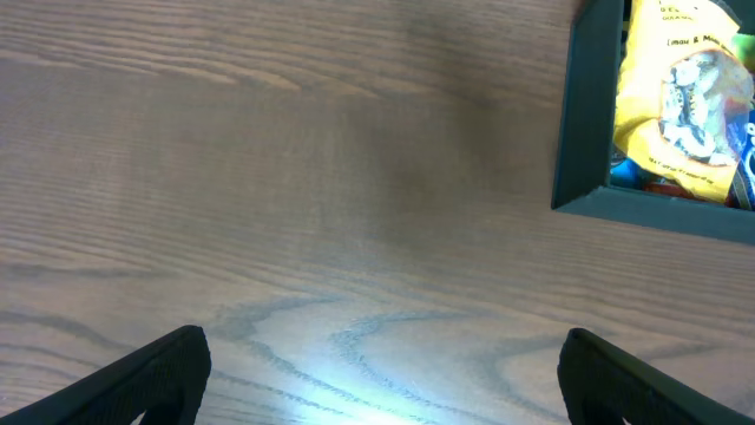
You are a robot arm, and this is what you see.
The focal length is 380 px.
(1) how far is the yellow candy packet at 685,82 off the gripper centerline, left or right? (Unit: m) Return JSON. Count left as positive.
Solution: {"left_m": -0.211}
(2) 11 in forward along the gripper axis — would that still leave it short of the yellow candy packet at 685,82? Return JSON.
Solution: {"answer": false}
